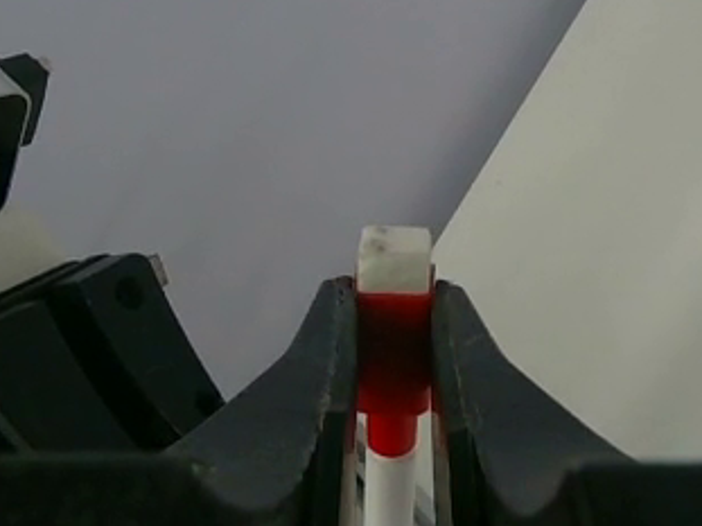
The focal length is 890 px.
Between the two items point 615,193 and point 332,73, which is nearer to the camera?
point 615,193

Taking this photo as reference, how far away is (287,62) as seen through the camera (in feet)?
2.153

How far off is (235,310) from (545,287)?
0.249 metres

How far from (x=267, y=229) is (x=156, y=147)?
107 millimetres

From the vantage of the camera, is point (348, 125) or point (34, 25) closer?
point (34, 25)

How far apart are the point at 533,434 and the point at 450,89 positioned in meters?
0.652

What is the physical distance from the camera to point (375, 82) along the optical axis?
68.8 cm

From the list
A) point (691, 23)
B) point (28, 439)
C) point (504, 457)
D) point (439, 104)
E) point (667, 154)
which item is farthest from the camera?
point (439, 104)

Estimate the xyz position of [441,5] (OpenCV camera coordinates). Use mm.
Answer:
(72, -206, 690)

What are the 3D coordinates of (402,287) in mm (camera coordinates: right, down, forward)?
(8, 4, 134)

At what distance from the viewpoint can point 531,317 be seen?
1.890ft

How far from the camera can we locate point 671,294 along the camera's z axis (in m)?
0.494

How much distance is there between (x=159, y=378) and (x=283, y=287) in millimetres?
505

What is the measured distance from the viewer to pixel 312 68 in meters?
0.665

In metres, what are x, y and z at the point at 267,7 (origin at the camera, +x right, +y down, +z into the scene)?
(-0.061, -0.186, 0.638)

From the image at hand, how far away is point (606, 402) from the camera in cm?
49.8

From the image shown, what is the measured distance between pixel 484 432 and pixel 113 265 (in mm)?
144

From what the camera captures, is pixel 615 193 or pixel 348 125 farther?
pixel 348 125

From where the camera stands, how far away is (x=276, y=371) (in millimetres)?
106

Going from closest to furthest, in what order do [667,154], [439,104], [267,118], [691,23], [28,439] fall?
[28,439]
[667,154]
[691,23]
[267,118]
[439,104]

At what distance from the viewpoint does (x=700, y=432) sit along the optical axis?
440 mm

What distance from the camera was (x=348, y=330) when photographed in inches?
4.75

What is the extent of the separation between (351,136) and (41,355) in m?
0.520
